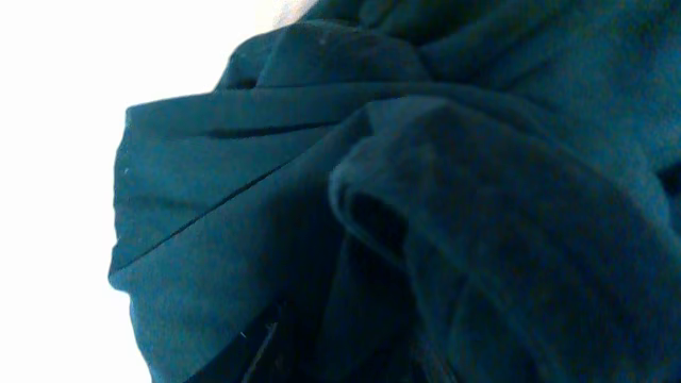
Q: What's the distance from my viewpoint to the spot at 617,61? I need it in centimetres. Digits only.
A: 8.3
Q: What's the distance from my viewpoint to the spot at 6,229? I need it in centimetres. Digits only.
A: 34.0
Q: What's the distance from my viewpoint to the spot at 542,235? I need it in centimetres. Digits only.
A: 7.7
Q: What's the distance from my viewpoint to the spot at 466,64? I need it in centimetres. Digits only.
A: 9.6
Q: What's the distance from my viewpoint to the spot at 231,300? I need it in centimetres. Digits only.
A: 10.5
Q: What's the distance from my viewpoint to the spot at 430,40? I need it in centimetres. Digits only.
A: 10.2
